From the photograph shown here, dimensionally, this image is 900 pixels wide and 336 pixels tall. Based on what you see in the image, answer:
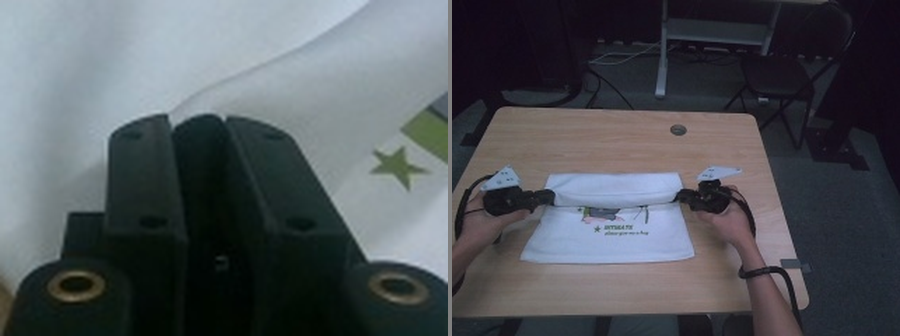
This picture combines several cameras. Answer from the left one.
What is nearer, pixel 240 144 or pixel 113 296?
pixel 113 296

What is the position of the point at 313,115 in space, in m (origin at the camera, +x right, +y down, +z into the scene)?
(0.017, -0.011, 0.139)

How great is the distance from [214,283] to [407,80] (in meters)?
0.092

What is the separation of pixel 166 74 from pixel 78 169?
0.119 ft

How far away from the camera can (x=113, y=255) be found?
2.95 inches

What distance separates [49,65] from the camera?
0.499ft

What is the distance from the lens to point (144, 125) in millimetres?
106

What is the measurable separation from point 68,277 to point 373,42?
10.5 centimetres

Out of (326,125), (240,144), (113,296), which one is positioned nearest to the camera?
(113,296)

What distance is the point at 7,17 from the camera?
0.156 m

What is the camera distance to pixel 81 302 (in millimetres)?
67

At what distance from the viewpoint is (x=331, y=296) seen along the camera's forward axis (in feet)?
0.246

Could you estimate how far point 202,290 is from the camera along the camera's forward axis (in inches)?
3.41

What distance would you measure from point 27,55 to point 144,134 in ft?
0.214

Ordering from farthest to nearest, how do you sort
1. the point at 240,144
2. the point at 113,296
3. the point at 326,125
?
1. the point at 326,125
2. the point at 240,144
3. the point at 113,296

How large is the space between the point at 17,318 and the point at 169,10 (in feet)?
0.377

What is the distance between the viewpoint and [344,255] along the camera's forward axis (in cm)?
7.6

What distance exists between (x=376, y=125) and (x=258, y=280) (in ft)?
0.295

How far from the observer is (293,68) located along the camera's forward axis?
0.458 feet

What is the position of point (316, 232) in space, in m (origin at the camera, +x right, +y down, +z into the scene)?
(0.009, 0.007, 0.075)

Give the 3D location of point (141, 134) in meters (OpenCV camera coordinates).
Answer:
(-0.012, -0.005, 0.101)
